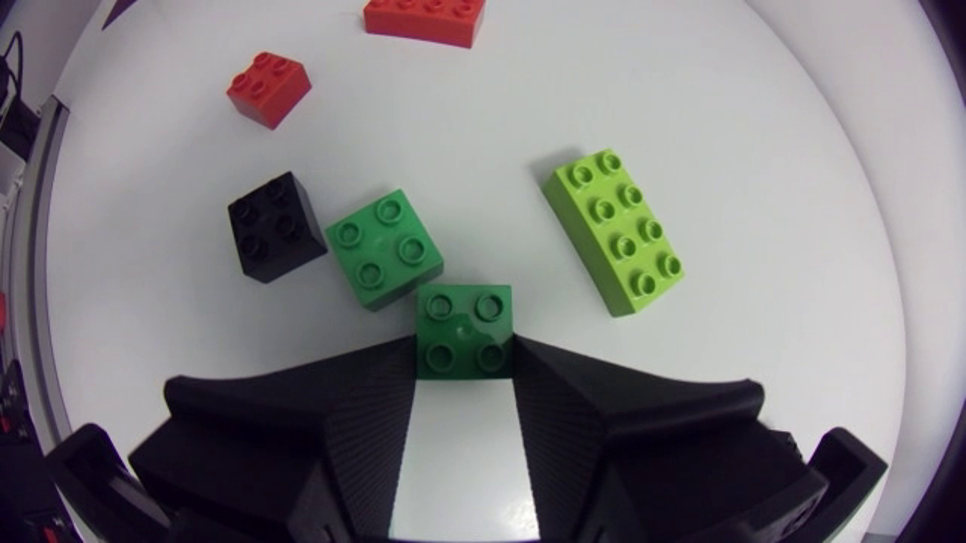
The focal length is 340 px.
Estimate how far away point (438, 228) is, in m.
0.136
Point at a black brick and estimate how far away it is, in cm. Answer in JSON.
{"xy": [278, 227], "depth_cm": 11.0}
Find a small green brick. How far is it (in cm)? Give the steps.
Position in the image: (384, 246)
Opposite edges: (344, 273), (425, 227)
Span in the image = sqrt((425 - 344)^2 + (273 - 227)^2) = 93 px
True span ≈ 3.2 cm
Depth = focal length * true span / span in the image = 340 * 3.2 / 93 = 11.7 cm
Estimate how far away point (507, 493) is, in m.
0.111
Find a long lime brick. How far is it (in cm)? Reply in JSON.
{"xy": [618, 228], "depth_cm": 12.3}
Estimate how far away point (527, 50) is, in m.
0.169
